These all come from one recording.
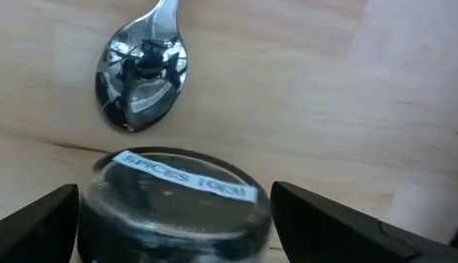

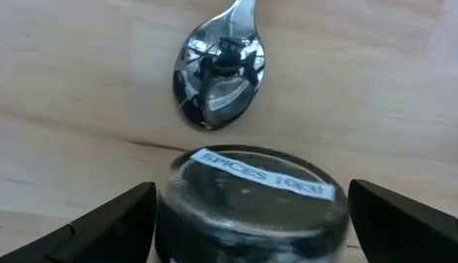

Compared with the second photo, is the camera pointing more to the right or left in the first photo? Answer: right
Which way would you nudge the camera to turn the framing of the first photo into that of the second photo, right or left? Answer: left
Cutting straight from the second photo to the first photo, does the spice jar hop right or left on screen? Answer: left
